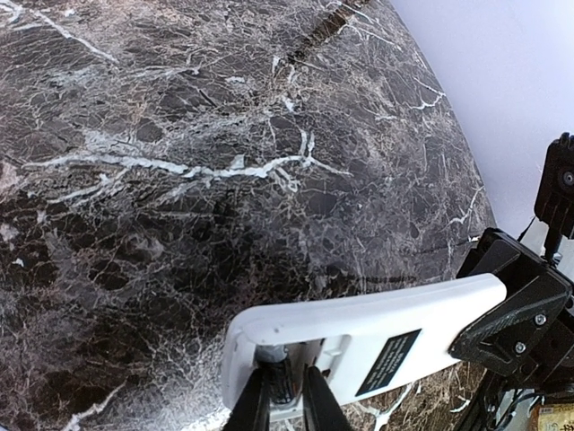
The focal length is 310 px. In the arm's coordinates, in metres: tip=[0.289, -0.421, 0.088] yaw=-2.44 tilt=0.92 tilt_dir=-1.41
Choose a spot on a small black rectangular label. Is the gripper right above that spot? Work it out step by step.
Small black rectangular label: at (395, 350)
Spot straight below the gripper: (286, 380)
Error right in the picture ≈ 0.036 m
Error up in the picture ≈ 0.007 m
Picture right, in the arm's axes = (cos(yaw), sin(yaw)) = (cos(-2.44), sin(-2.44)) = (-0.764, -0.645)
Picture up, in the arm's axes = (-sin(yaw), cos(yaw)) = (0.645, -0.764)
Move = error right × picture right + error up × picture up = 0.036 × (-0.764, -0.645) + 0.007 × (0.645, -0.764) = (-0.023, -0.029) m
New position = tip + move = (0.289, -0.421) + (-0.023, -0.029) = (0.266, -0.450) m
Distance to move = √((-0.023)² + (-0.029)²) = 0.037 m
Lined up (within 0.02 m)? 0.037 ≥ 0.02, so no
